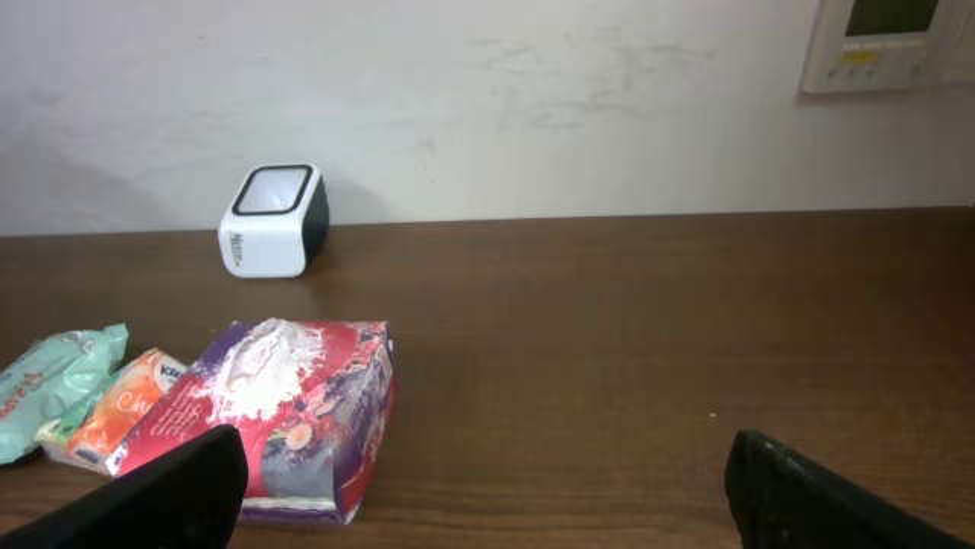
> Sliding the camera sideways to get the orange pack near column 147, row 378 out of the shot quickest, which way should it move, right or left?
right
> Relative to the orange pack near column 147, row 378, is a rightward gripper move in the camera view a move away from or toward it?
away from
